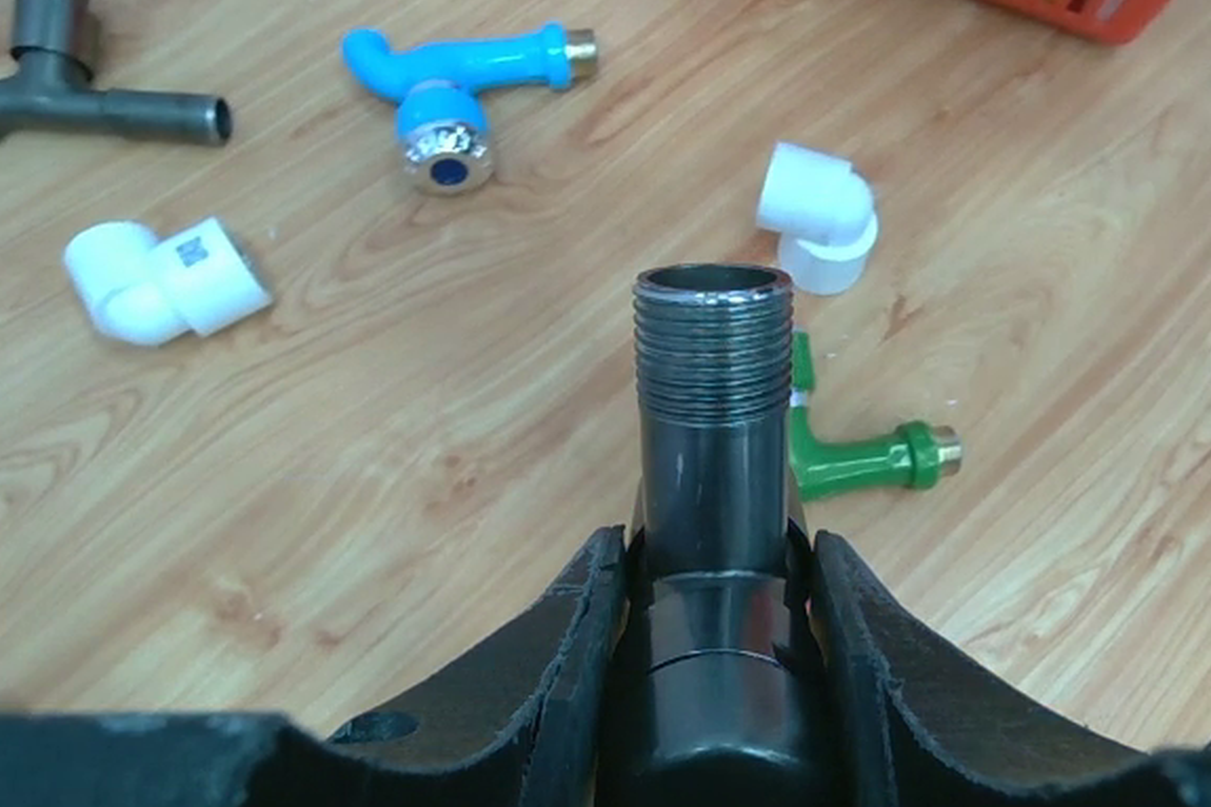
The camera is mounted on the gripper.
Q: Hauling the blue-handled faucet at pixel (432, 76) over to the dark faucet at pixel (47, 97), which side of the blue-handled faucet at pixel (432, 76) is the leading side, left or right?
A: Left
Q: After a vertical flip (top swapped with bottom), which half of the image would the white elbow fitting at pixel (159, 287) be in, left or right?
A: Left
Q: Measuring distance in pixels from the image's bottom edge, which of the white elbow fitting at pixel (159, 287) or the blue-handled faucet at pixel (432, 76) is farther?
A: The blue-handled faucet
Q: To tow the white elbow fitting at pixel (159, 287) toward the nearer side edge of the picture, do you pull it left?
A: Yes
Q: To check whether a tray fits between them, you run a ruler from the dark faucet at pixel (47, 97) toward the blue-handled faucet at pixel (432, 76). Which way in the picture does it point, left or right?
A: Right
